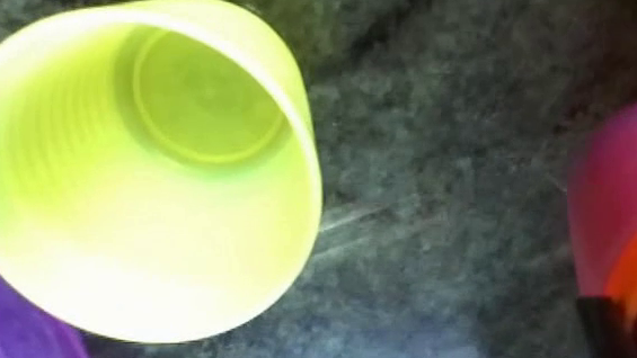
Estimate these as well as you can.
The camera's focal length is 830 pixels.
point (237,48) observed depth (inches) = 7.3
distance camera to point (459,117) (inches) = 10.5
range to the lime green cup at (139,171) (inches) = 10.4
point (456,25) camera distance (inches) = 10.1
point (538,32) distance from lens (inches) = 10.0
depth at point (251,331) (inches) = 11.7
